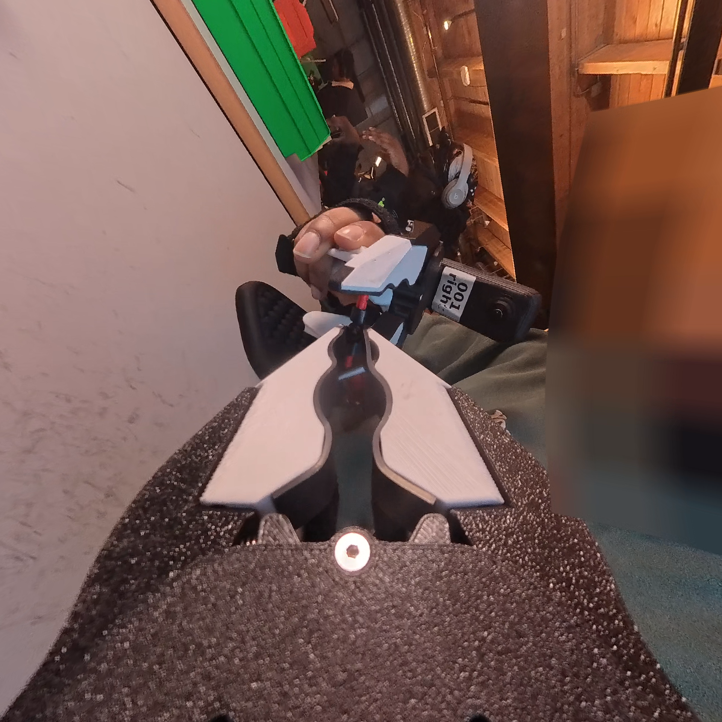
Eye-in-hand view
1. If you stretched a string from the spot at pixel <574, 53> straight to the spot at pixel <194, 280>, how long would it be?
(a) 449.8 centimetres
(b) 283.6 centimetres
a
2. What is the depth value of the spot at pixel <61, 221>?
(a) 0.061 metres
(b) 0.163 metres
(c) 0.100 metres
b
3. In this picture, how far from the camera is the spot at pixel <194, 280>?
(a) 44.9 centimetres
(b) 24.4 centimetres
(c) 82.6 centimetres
b
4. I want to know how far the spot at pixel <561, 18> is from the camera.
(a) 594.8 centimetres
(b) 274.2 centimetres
b
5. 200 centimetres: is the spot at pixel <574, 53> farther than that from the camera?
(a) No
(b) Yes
b
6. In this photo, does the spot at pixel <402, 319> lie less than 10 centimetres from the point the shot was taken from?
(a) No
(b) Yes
a
